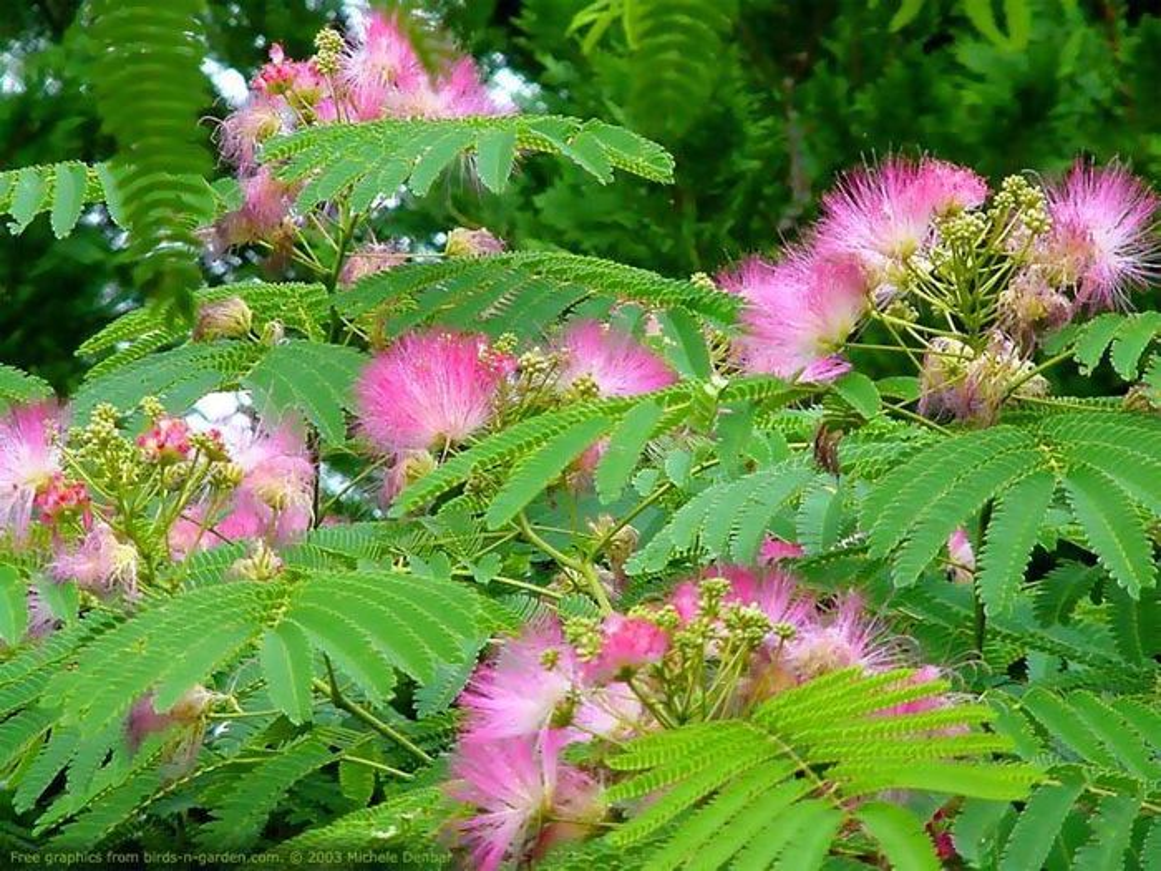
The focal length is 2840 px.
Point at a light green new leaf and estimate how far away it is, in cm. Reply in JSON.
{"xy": [543, 468], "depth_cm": 77.6}
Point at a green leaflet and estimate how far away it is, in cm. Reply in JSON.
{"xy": [1012, 540], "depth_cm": 74.4}
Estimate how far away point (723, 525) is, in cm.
84.5
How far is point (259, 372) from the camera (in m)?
0.934
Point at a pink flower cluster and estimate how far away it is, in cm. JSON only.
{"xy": [629, 699], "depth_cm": 68.9}
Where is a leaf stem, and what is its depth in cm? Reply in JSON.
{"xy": [367, 715], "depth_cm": 82.6}
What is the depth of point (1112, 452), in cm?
75.9
